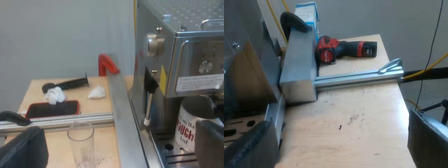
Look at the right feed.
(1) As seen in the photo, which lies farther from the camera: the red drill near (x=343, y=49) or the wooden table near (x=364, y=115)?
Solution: red drill
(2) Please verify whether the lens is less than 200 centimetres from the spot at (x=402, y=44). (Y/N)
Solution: Y
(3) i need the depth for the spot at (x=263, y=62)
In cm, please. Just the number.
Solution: 46.9
